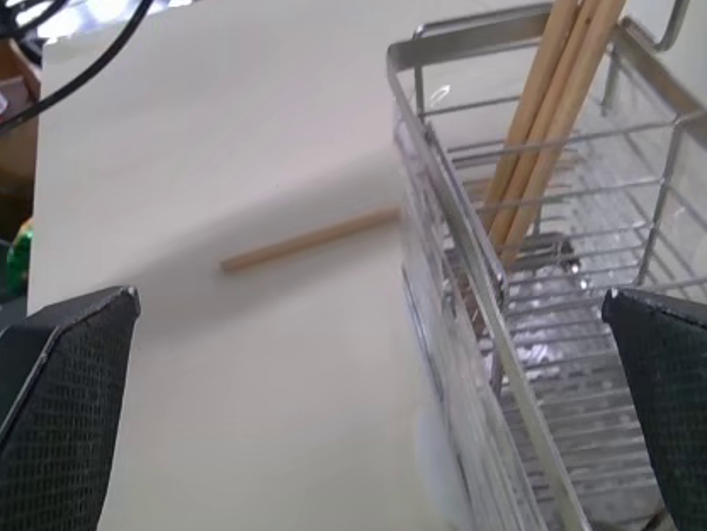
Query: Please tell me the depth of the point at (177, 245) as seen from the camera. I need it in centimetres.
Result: Estimated at 41.4 centimetres.
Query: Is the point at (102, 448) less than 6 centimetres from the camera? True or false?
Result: False
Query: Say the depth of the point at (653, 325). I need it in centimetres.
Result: That's 9.5 centimetres.
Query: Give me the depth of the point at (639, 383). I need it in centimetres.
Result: About 9.9 centimetres from the camera.
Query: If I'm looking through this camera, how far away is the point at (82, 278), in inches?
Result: Its depth is about 15.8 inches.
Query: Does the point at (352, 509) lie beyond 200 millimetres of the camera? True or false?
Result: True
